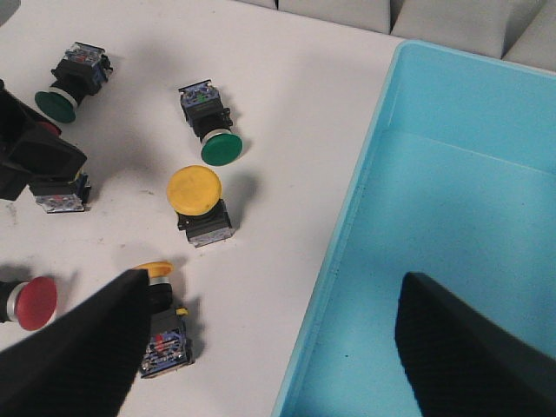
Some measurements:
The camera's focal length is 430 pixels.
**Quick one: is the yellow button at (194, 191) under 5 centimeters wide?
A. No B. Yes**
B.

